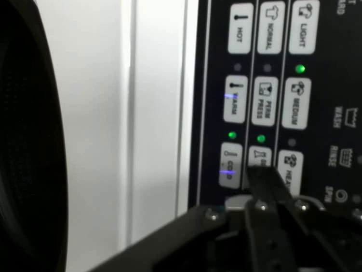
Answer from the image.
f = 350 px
1. How wide must the gripper open to fit around the small pale rectangular button at <265, 101>?
Approx. 1.2 cm.
2. What's the camera depth reading for the partly hidden button at <294, 168>?
Approx. 18.1 cm.
3. Let me know the depth of the small pale rectangular button at <265, 101>.
Approx. 18.6 cm.
